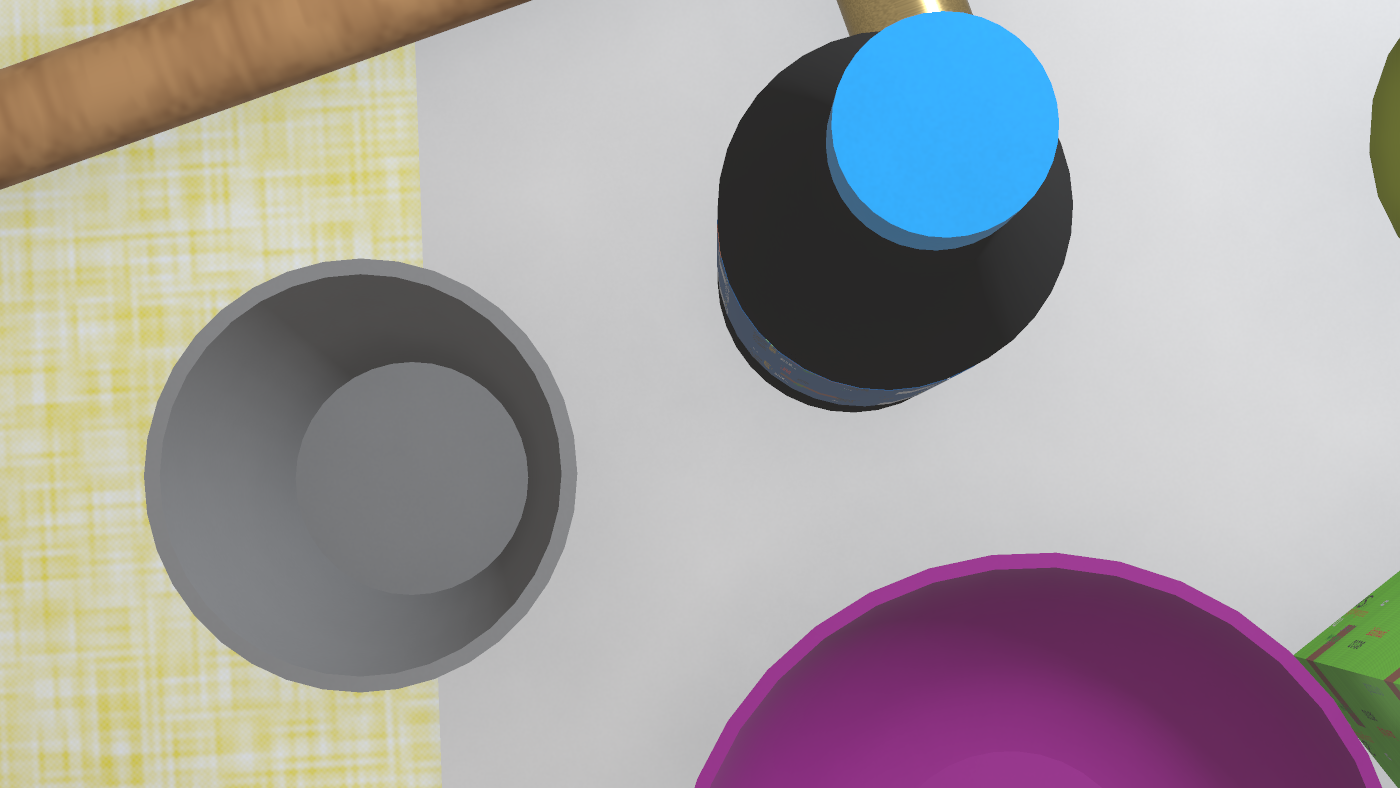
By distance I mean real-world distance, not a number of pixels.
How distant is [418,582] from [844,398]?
0.118 m

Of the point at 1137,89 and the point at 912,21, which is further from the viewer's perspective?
the point at 1137,89

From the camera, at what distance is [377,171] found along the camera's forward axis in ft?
1.852

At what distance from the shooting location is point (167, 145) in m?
0.565

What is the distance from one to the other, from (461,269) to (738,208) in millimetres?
160

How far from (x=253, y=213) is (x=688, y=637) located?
136mm

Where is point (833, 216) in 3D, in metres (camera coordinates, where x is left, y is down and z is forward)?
(-0.020, -0.026, 0.368)

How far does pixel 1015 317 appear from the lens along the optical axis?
1.362ft

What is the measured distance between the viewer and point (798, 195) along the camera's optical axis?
389 millimetres

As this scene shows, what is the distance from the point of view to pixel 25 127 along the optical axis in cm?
53.9

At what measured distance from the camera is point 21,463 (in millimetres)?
562

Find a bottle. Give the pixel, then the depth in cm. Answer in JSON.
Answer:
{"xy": [892, 211], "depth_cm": 33.0}

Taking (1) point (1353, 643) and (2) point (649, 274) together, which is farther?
(2) point (649, 274)

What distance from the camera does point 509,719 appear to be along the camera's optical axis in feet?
1.830

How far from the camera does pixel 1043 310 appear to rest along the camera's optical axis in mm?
561

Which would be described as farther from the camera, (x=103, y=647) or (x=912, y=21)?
(x=103, y=647)

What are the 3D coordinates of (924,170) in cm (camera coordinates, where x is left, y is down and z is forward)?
(-3.0, -2.9, 33.0)

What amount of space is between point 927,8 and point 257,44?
14.4cm
